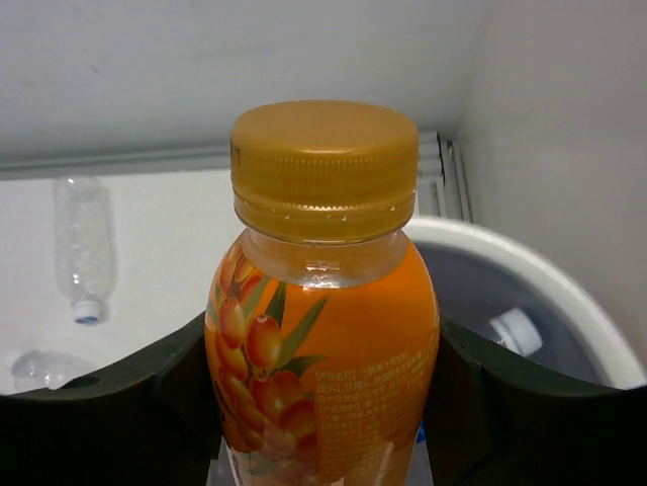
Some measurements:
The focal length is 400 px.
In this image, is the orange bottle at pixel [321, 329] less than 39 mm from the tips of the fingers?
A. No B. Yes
A. No

